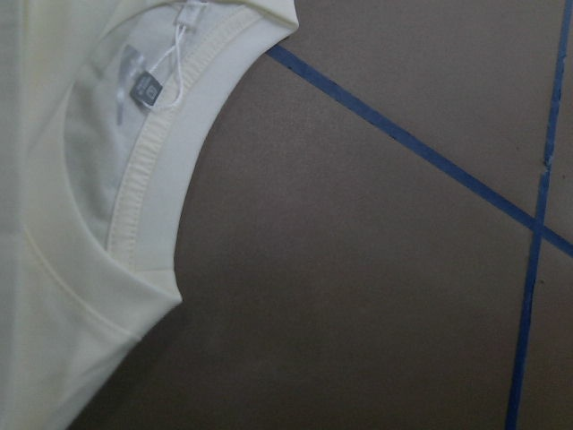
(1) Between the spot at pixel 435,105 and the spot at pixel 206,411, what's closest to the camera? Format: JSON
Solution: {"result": "spot at pixel 206,411"}
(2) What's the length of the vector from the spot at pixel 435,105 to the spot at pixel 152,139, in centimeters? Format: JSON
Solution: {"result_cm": 19.5}
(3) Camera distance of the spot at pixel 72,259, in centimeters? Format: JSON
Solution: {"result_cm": 16.5}
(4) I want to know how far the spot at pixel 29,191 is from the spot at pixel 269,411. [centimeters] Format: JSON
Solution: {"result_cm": 14.1}
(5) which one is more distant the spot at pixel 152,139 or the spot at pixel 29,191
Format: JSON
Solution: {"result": "spot at pixel 152,139"}
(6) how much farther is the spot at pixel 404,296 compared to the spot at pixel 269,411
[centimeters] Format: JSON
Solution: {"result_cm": 4.8}
